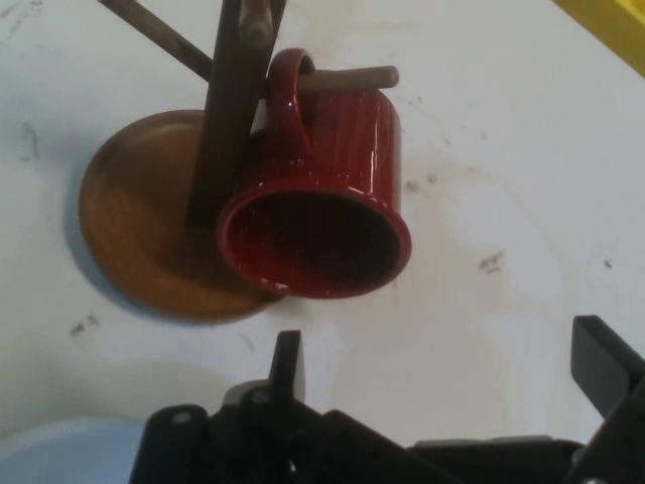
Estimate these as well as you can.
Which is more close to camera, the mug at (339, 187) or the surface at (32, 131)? The mug at (339, 187).
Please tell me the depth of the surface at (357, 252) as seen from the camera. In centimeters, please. 34.4 cm.
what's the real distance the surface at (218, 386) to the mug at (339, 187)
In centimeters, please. 14.8 cm.
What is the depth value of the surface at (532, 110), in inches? 20.8 in.
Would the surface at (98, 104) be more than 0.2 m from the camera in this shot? Yes.
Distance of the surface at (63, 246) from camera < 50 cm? Yes.
